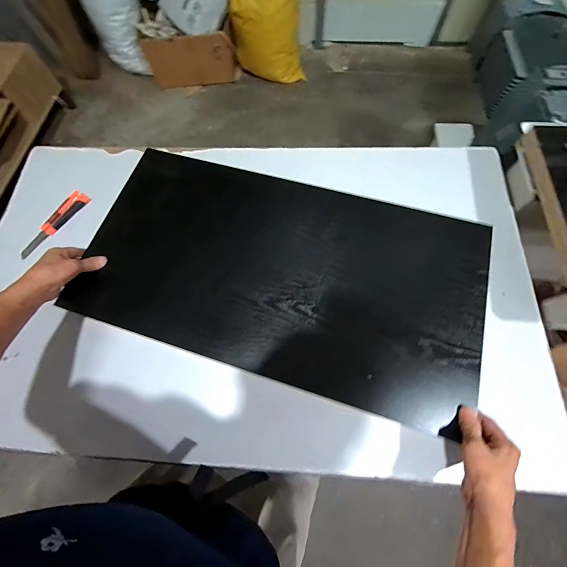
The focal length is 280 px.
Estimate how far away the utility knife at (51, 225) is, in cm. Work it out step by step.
Edge pixels: (20, 256), (87, 196)
Physical size parallel to the image plane ≈ 21.2 cm
Size in the image = sqrt((87 - 20)^2 + (256 - 196)^2) = 90 px
Distance = focal length * physical size / size in the image = 280 * 21.2 / 90 = 66.0 cm
